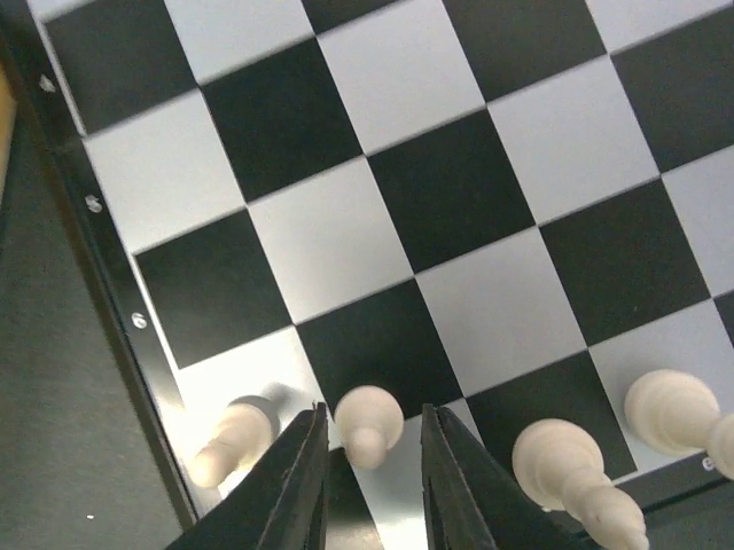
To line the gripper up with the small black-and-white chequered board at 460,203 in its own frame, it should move 2.0 cm right and 4.0 cm up.
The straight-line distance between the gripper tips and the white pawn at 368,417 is 0.5 cm.
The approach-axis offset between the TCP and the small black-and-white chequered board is 3.4 cm.
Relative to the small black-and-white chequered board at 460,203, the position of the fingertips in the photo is lower.
